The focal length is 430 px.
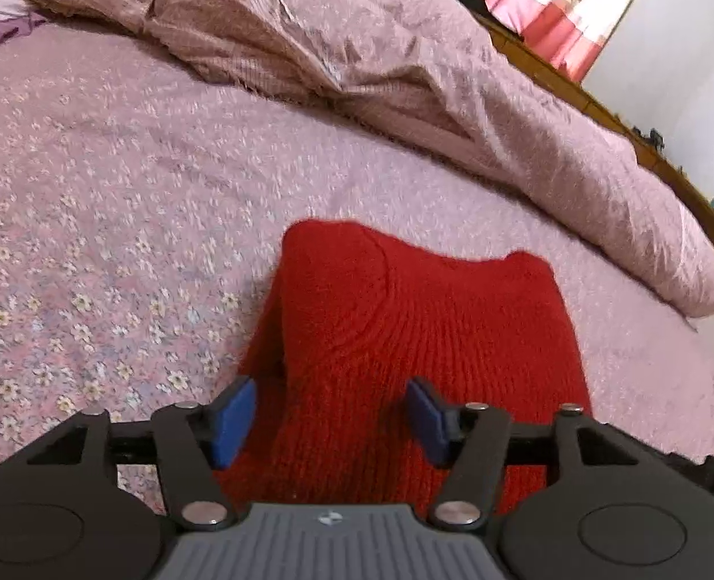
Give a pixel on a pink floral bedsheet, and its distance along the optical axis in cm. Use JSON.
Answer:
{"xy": [64, 224], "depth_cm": 23.2}

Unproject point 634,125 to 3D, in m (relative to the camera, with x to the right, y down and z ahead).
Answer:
(1.859, -1.076, 2.265)

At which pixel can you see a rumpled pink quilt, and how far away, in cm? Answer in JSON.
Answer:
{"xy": [332, 41], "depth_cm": 53.3}

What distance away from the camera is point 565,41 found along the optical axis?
207.9 cm

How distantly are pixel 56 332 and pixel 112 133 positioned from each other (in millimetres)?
225

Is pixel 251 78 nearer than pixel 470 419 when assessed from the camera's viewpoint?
No

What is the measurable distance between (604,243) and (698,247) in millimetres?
371

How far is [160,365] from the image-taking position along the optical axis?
205 mm

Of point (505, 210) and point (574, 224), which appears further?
point (574, 224)

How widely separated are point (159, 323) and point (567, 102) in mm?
2499

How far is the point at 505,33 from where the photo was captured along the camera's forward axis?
6.312ft

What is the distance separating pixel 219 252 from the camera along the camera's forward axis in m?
0.284

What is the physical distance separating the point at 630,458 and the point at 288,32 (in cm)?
61.1

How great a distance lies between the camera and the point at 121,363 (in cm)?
19.3

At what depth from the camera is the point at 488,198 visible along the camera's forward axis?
623mm

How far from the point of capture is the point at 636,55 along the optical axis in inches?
80.00

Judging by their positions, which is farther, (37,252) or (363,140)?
(363,140)

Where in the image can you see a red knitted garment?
[406, 316]

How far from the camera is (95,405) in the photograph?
0.559 ft

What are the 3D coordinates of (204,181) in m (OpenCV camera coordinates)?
(-0.129, -0.092, 0.339)
